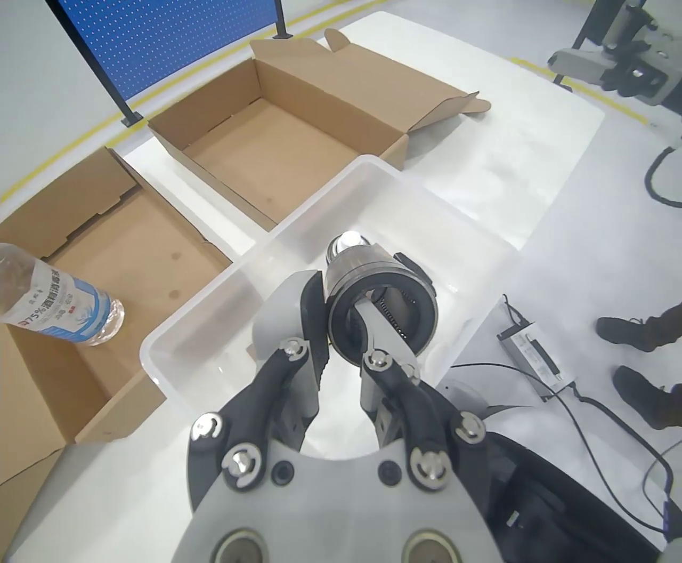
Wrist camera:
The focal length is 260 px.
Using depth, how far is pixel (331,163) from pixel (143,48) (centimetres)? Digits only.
223.0
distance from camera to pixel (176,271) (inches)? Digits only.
13.1
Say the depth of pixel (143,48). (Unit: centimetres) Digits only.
153.8
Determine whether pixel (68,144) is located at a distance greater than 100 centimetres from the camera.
yes
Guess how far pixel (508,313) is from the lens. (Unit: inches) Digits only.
40.7
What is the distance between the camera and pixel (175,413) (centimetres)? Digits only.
27.3
